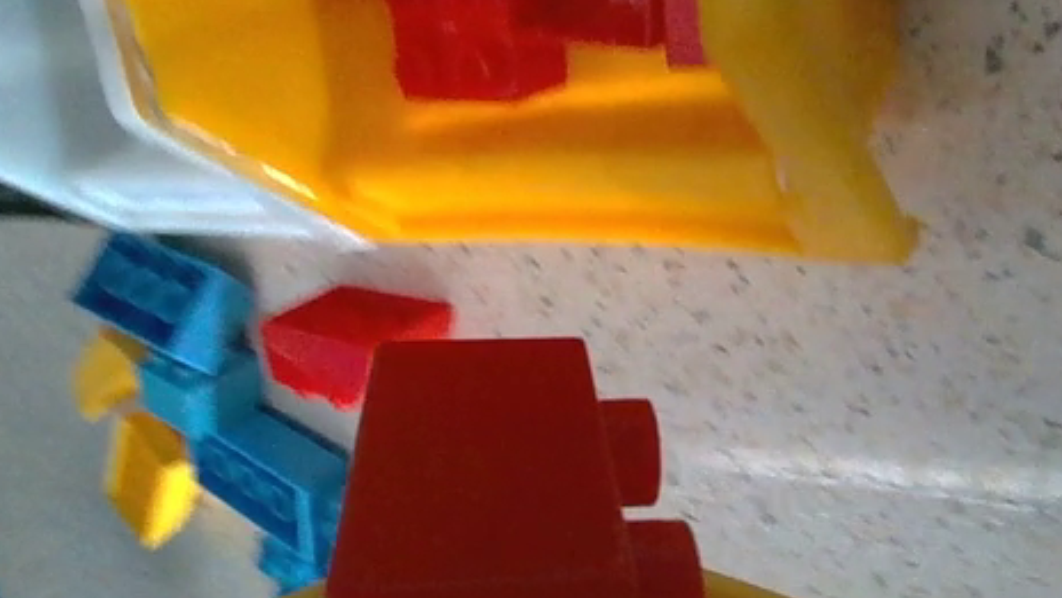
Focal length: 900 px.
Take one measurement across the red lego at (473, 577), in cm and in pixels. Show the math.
Actual size: about 2.8 cm
Edge pixels: (330, 577), (701, 577)
Size in the image = 701 - 330 = 371 px
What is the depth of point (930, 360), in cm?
17.0
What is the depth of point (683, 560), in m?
0.068
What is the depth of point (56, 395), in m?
0.456
